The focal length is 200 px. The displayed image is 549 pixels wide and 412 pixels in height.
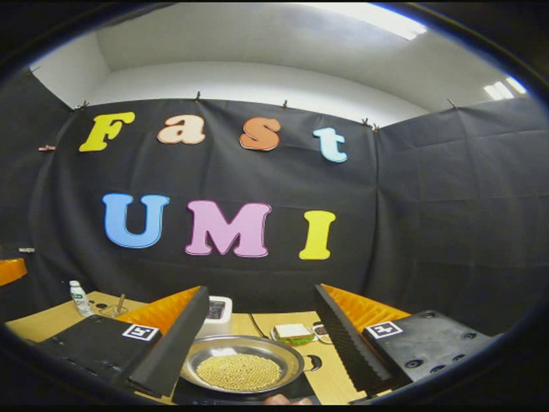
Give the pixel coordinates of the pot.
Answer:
[240, 368]

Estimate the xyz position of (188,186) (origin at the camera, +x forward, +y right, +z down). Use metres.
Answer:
(0.724, -0.333, -0.091)

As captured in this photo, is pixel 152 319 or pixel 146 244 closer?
pixel 152 319

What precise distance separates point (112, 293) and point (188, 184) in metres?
0.695

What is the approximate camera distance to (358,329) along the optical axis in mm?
73

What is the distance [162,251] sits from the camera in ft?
2.213

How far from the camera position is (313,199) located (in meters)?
0.838

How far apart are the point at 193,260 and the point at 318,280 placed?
0.545 m

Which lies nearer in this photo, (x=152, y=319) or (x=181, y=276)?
(x=152, y=319)

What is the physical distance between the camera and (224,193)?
29.56 inches

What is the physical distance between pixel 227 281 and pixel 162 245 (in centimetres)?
30.7

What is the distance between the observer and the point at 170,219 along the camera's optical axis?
0.695 m

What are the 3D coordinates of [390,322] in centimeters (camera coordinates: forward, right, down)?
(6.5, 5.9, 6.2)

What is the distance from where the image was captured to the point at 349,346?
0.065 metres

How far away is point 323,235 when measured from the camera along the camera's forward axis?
0.836m

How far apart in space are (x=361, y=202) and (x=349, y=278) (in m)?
0.421

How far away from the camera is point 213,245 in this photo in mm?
724
